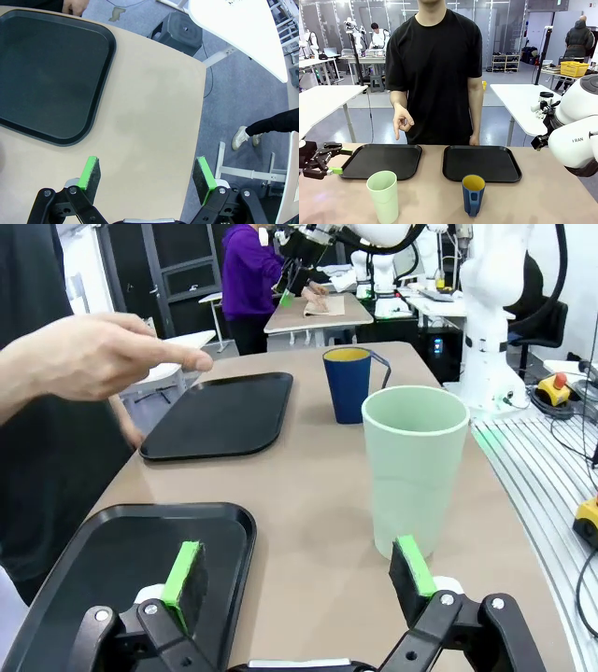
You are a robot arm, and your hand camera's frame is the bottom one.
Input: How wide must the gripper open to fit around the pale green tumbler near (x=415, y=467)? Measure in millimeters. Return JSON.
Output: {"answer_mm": 74}
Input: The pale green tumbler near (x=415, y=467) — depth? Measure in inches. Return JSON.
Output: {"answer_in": 9.6}
